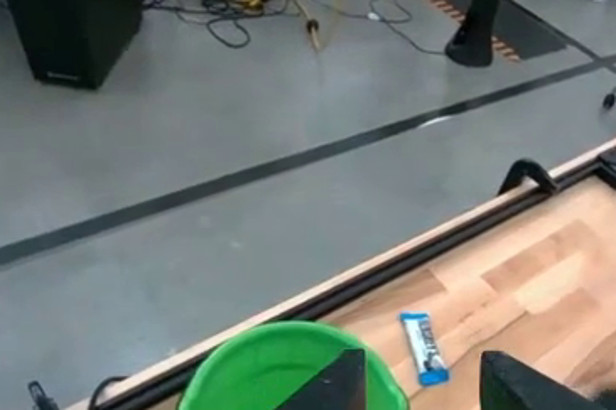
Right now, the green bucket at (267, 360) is 38.0 cm from the gripper tips.
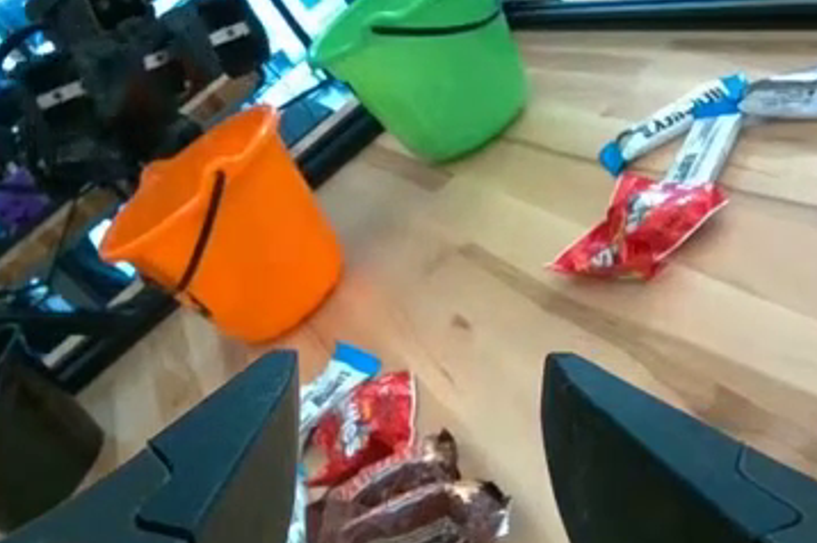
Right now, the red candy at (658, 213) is 30.4 cm from the gripper tips.
